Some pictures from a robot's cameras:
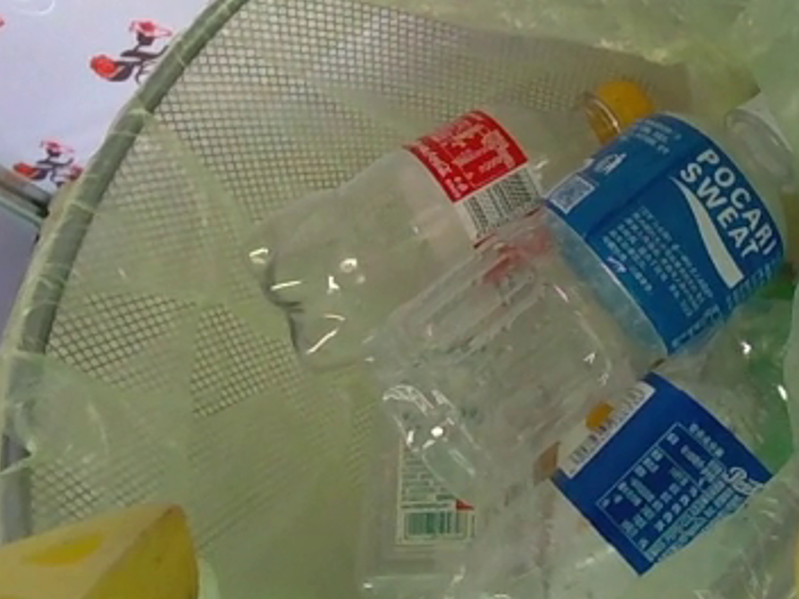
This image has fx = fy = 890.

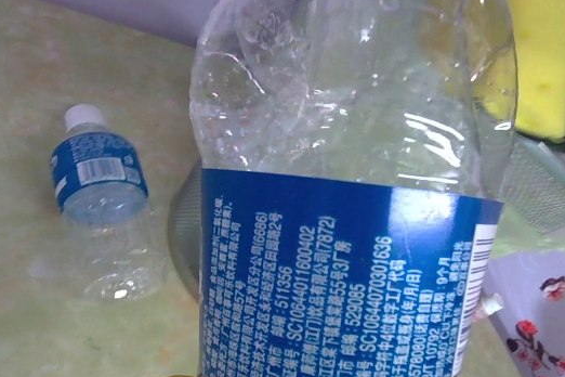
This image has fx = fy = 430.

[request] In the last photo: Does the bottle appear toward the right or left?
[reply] left
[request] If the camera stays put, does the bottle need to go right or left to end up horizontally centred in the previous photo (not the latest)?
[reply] left
